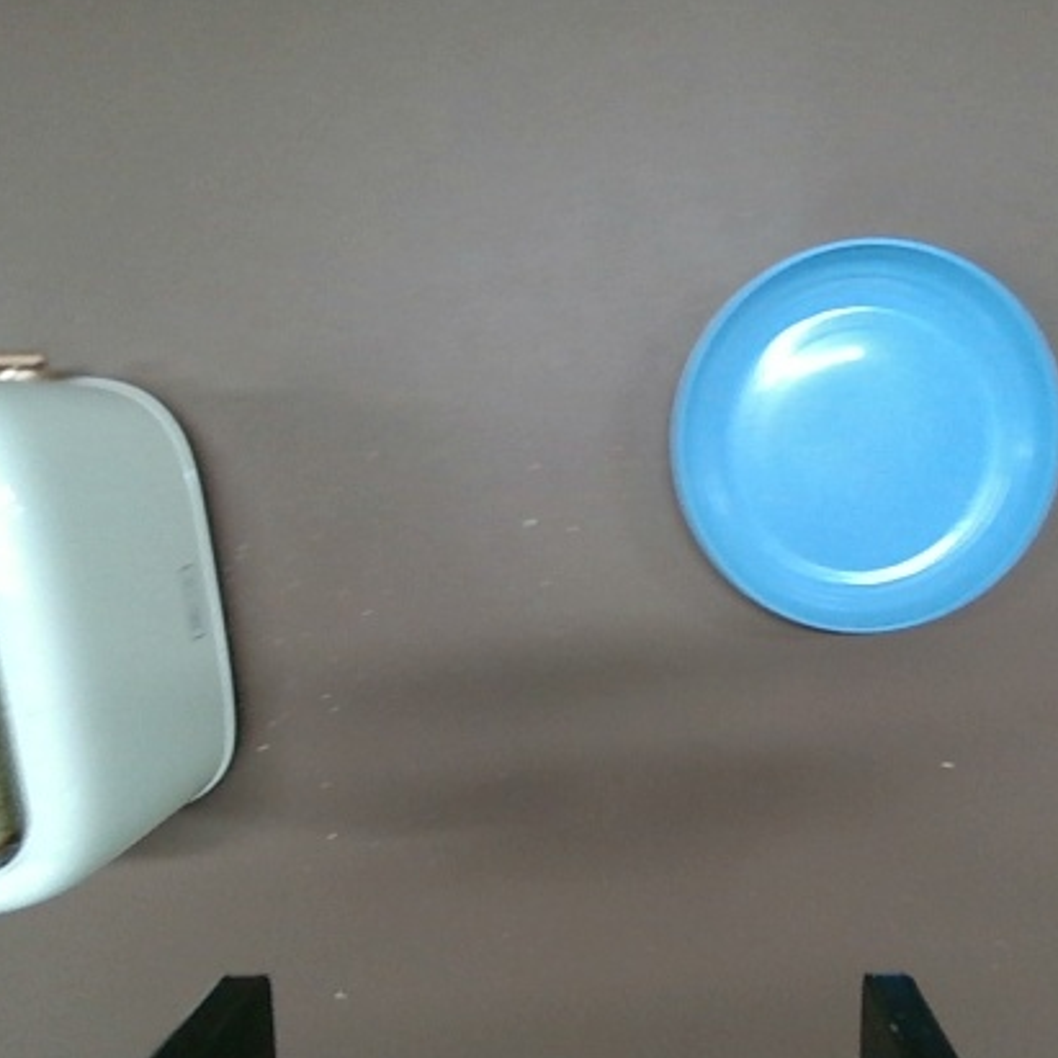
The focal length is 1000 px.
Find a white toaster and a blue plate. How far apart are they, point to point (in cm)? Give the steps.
White toaster: at (55, 490), depth ~ 39.9 cm
Blue plate: at (868, 420), depth ~ 52.4 cm
Difference across the image ~ 36.0 cm
Depth difference = 52.4 - 39.9 = 12.5 cm
Distance = sqrt(difference across the image**2 + depth difference**2) = sqrt(36.0**2 + 12.5**2) = 38.1 cm
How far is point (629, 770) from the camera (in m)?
0.565
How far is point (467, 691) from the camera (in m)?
0.557
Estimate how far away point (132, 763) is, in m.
0.437
